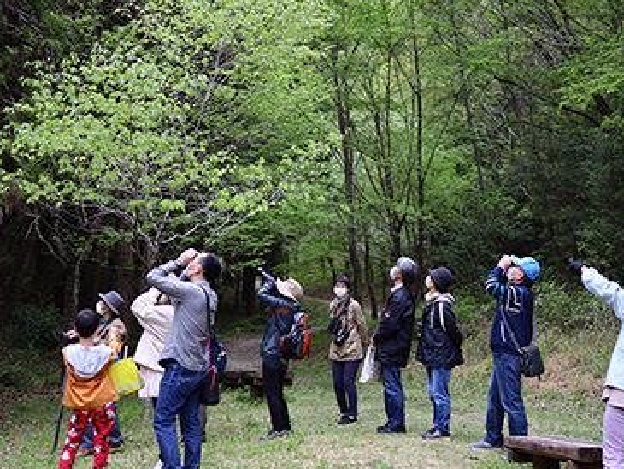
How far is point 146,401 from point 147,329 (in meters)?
3.21

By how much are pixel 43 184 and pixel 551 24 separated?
42.7 ft

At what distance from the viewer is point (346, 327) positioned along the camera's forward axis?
10226 millimetres

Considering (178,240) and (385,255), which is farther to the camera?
(385,255)

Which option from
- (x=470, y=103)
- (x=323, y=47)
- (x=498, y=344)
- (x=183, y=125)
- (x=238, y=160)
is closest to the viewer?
(x=498, y=344)

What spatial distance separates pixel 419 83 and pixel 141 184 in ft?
35.8

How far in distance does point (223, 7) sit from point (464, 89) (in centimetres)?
875

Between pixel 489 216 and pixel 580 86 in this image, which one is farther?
pixel 489 216

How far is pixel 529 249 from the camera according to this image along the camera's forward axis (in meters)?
22.3

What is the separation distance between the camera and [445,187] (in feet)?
72.3

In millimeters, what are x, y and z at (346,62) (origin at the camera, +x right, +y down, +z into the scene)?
(957, -4698, 21272)

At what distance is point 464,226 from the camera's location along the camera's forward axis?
72.7 ft

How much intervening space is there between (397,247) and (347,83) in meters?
4.93

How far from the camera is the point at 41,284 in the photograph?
89.8 feet

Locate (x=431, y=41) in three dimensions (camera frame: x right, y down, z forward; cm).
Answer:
(326, -521, 2090)

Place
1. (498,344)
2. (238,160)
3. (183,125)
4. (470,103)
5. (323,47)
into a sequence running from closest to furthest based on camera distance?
(498,344) < (183,125) < (238,160) < (323,47) < (470,103)

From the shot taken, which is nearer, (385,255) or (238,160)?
(238,160)

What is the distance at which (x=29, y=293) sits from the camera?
2655cm

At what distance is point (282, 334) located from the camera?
9535 mm

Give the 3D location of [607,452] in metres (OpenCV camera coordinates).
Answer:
(2.09, 1.54, 5.24)

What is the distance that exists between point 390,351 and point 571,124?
13193mm

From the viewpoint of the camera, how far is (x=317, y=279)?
31.8 metres

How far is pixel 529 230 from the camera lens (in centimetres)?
2153
